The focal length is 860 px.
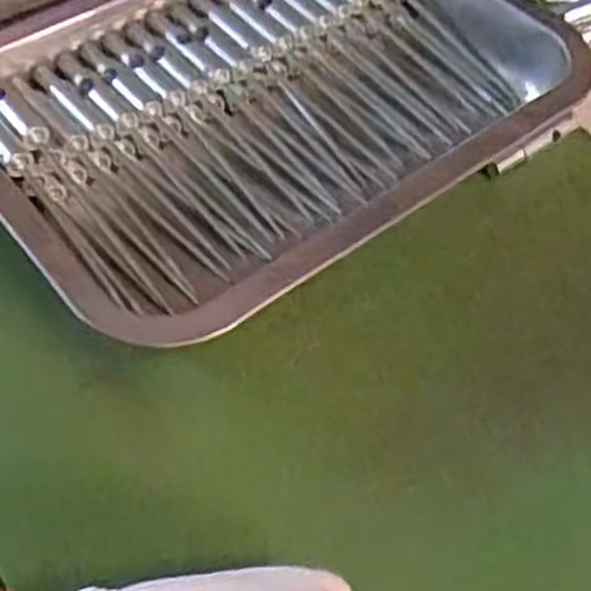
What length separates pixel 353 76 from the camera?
0.426 metres

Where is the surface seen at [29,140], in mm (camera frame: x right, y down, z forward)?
(-108, -63, 348)

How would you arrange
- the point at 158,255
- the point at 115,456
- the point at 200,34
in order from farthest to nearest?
the point at 200,34, the point at 158,255, the point at 115,456

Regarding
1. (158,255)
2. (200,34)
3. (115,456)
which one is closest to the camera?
(115,456)

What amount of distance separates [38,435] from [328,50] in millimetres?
235

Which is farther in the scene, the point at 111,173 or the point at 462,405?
the point at 111,173

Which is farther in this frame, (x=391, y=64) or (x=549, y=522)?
(x=391, y=64)

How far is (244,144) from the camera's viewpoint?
1.279 ft

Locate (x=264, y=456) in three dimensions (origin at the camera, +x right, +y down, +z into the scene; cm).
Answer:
(-1.1, 5.8, 30.8)

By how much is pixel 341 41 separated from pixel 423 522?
24.4 cm

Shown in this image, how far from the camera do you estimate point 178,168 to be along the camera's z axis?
380 millimetres

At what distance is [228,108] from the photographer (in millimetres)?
402

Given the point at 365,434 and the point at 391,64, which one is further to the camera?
the point at 391,64

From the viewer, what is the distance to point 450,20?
0.430m

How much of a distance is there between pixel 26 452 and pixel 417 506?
140mm

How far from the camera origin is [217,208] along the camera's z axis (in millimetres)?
369

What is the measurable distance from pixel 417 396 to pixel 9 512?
5.98 inches

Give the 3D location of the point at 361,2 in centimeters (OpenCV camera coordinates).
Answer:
(3.3, -14.6, 43.2)

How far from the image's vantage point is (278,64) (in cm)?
41.1

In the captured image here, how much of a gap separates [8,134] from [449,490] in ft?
0.726

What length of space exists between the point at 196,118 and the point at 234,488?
176mm

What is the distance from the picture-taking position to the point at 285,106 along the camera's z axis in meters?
0.407

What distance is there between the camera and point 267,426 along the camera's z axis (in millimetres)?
314
